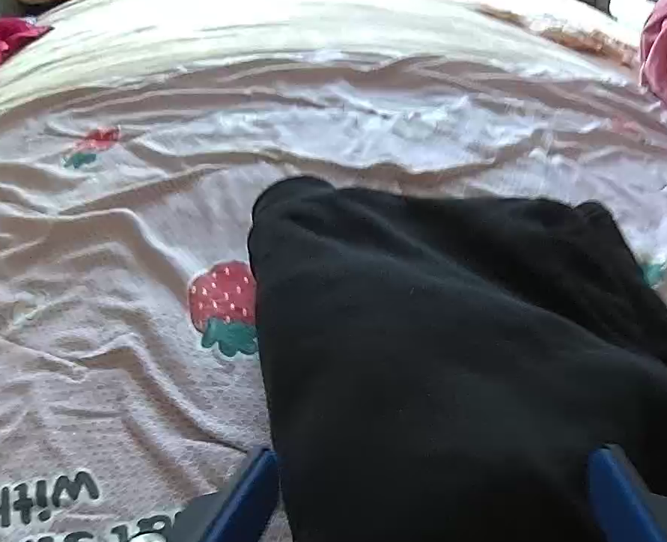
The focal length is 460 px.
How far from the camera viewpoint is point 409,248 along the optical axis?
9.15 inches

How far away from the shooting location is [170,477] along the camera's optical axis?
7.39 inches

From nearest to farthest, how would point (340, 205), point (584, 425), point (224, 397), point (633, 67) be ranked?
point (584, 425), point (224, 397), point (340, 205), point (633, 67)

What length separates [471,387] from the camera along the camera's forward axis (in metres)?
0.15

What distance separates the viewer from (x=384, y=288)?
191mm

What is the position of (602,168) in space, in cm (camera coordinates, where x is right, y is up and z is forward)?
(25.5, 11.0, 38.9)

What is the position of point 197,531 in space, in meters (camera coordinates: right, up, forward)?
(-0.029, -0.049, 0.077)

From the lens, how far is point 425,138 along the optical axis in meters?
0.41

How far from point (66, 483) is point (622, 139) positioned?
23.09 inches

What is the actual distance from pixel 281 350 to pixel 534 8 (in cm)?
124.6

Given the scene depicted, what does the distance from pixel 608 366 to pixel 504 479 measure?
0.228 ft

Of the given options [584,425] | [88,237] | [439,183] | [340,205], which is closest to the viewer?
[584,425]

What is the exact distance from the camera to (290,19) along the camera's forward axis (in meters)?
0.74

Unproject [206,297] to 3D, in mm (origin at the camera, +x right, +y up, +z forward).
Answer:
(-76, -14, 270)

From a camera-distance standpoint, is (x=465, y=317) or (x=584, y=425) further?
(x=465, y=317)

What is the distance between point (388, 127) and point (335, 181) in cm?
11.1

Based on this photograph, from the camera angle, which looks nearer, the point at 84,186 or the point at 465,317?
the point at 465,317

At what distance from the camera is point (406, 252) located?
0.23 m

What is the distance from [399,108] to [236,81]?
0.603ft

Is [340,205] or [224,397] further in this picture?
[340,205]

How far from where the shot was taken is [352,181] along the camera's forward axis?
13.68 inches

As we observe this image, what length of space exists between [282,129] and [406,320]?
0.942ft

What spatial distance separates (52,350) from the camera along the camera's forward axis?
0.24m
